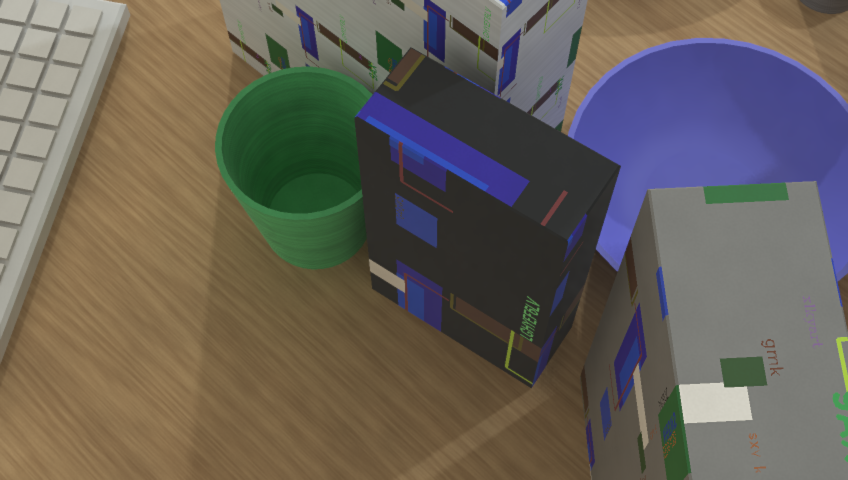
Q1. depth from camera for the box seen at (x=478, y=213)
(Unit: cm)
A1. 46.2 cm

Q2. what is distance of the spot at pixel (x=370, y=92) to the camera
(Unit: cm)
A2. 57.6 cm

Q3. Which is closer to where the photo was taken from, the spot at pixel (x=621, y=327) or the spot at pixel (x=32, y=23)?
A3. The spot at pixel (x=621, y=327)

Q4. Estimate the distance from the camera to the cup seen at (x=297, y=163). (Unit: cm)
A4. 62.4 cm

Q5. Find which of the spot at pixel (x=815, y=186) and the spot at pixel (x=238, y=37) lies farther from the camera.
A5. The spot at pixel (x=238, y=37)

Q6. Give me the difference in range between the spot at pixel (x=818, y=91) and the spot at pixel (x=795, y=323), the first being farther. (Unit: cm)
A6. 22.4 cm

